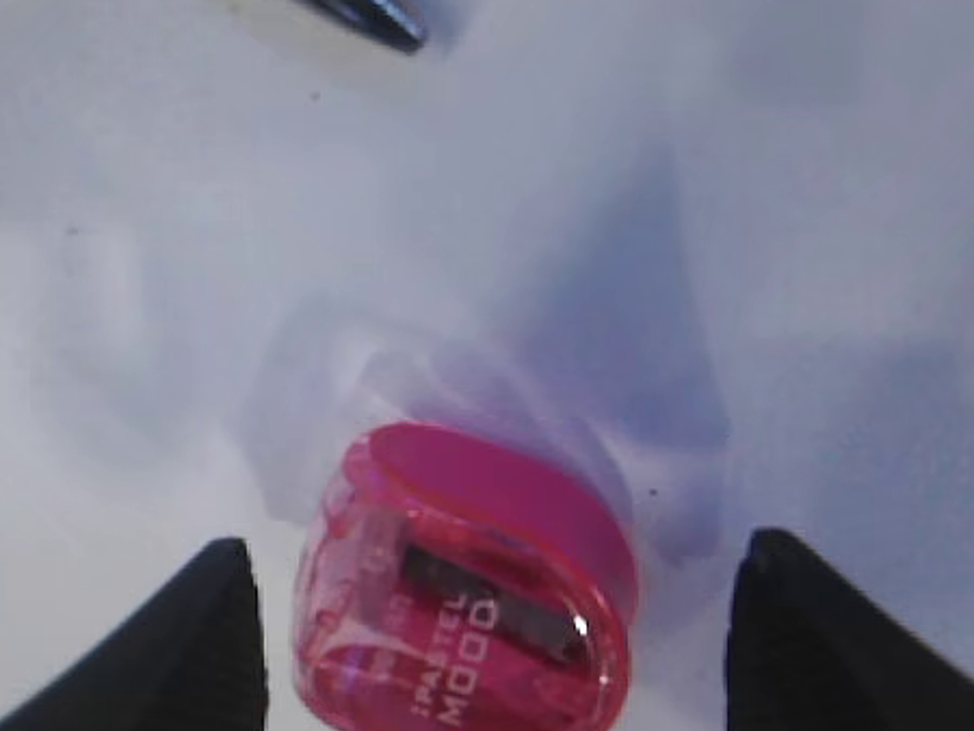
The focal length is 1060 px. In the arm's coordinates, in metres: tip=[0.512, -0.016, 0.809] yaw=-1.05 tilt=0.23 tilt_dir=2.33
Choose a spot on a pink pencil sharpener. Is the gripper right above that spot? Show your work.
Pink pencil sharpener: at (462, 628)
Going straight down, the gripper lands at: (487, 564)
Gap right in the picture ≈ -0.002 m
Gap up in the picture ≈ -0.006 m
Picture right, in the arm's axes = (cos(yaw), sin(yaw)) = (cos(-1.05), sin(-1.05)) = (0.498, -0.867)
Picture up, in the arm's axes = (-sin(yaw), cos(yaw)) = (0.867, 0.498)
Move = gap right * picture right + gap up * picture up = -0.002 * (0.498, -0.867) + (-0.006) * (0.867, 0.498) = (-0.006, -0.001) m
Goal = tip + move = (0.512, -0.016) + (-0.006, -0.001) = (0.506, -0.017) m
Length of the move = sqrt((-0.006)^2 + (-0.001)^2) = 0.006 m
Lined up (within 0.02 m)? 0.006 < 0.02, so yes
